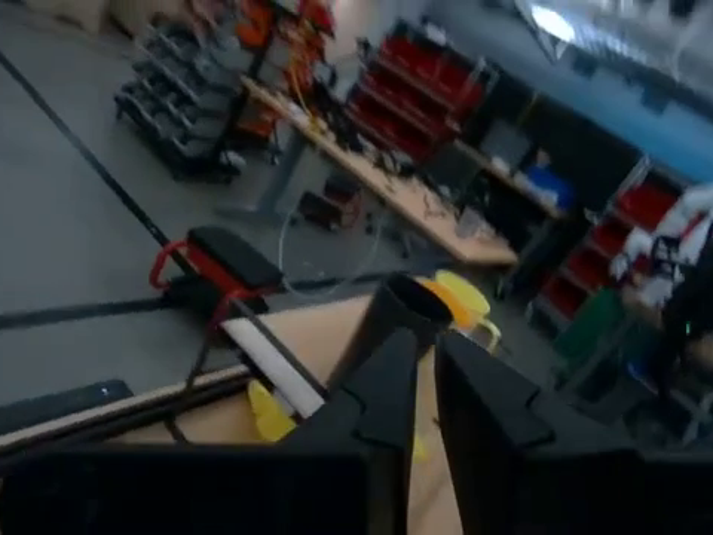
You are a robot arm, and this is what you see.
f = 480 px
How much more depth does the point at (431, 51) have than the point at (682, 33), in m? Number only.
0.84

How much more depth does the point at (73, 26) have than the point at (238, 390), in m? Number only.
3.91

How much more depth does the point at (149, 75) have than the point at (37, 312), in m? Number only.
1.65

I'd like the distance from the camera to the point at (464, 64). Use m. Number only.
4.44

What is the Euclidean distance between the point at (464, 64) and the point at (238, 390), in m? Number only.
4.48

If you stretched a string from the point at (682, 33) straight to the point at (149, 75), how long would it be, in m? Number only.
4.10

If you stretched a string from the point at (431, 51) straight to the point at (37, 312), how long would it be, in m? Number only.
4.03

